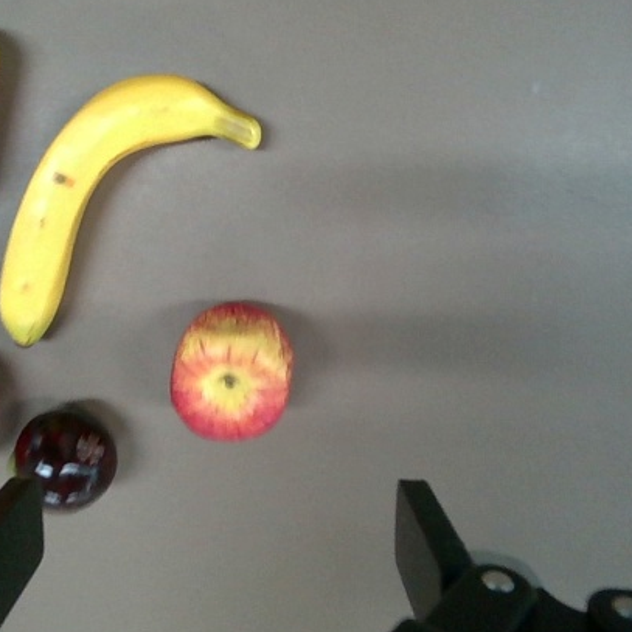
**After rotating the image 180 degrees, would the curved yellow banana at <89, 185> be shown higher than the apple at <232, 368>?**
No.

**After turning the image a quarter turn clockwise, would the apple at <232, 368> sit below or above the curved yellow banana at <89, 185>?**
Below.

**Is it untrue that the apple at <232, 368> is not left of the curved yellow banana at <89, 185>?**
No.

**If the image were mirrored left to right before planning, on which side, right or left, would the dark round fruit at <62, 458> appear?**
Right.

